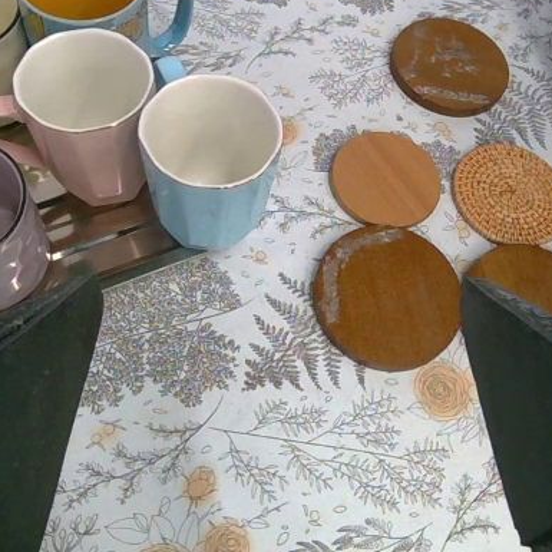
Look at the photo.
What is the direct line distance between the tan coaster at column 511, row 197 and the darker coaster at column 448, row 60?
~0.142 m.
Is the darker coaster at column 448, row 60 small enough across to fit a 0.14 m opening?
Yes.
